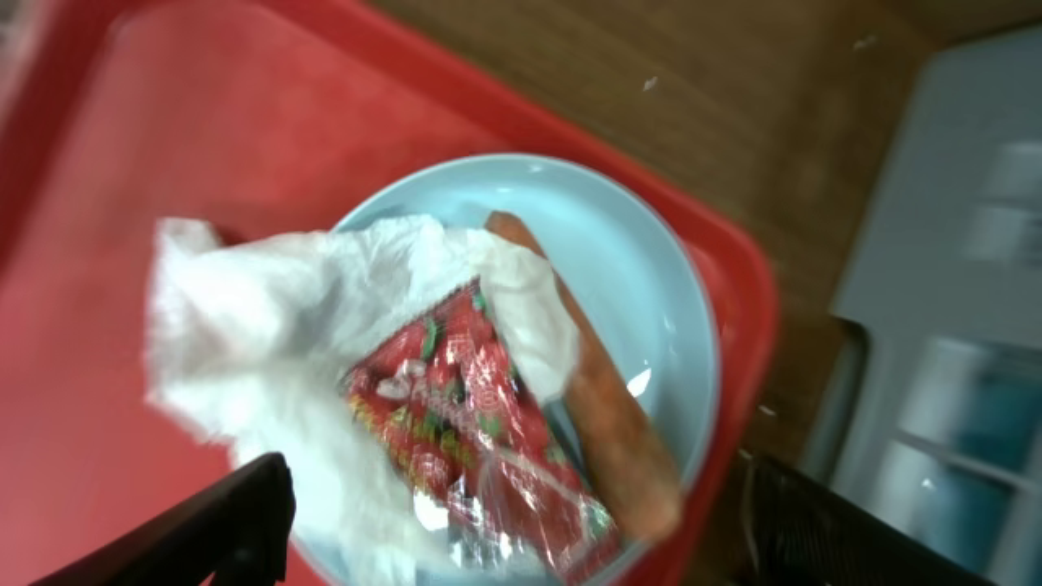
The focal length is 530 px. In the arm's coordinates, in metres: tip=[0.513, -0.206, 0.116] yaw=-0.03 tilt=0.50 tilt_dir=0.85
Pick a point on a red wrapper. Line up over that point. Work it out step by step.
Red wrapper: pixel (440, 399)
Where the gripper would land: (434, 377)
Gap right in the picture ≈ 0.002 m
Gap up in the picture ≈ -0.008 m
Picture right, in the arm's axes = (cos(yaw), sin(yaw)) = (cos(-0.03), sin(-0.03)) = (1.000, -0.030)
Picture up, in the arm's axes = (-sin(yaw), cos(yaw)) = (0.030, 1.000)
Move = gap right × picture right + gap up × picture up = 0.002 × (1.000, -0.030) + (-0.008) × (0.030, 1.000) = (0.002, -0.008) m
New position = tip + move = (0.513, -0.206) + (0.002, -0.008) = (0.515, -0.214) m
Distance to move = √(0.002² + (-0.008)²) = 0.008 m
Lined up already (within 0.02 m)? 0.008 < 0.02, so yes
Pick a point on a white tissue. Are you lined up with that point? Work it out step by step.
White tissue: pixel (272, 310)
Where the gripper would land: (434, 377)
Gap right in the picture ≈ -0.048 m
Gap up in the picture ≈ 0.024 m
Picture right, in the arm's axes = (cos(yaw), sin(yaw)) = (cos(-0.03), sin(-0.03)) = (1.000, -0.030)
Picture up, in the arm's axes = (-sin(yaw), cos(yaw)) = (0.030, 1.000)
Move = gap right × picture right + gap up × picture up = -0.048 × (1.000, -0.030) + 0.024 × (0.030, 1.000) = (-0.047, 0.025) m
New position = tip + move = (0.513, -0.206) + (-0.047, 0.025) = (0.466, -0.181) m
Distance to move = √((-0.047)² + 0.025²) = 0.053 m
Lined up (within 0.02 m)? 0.053 ≥ 0.02, so no
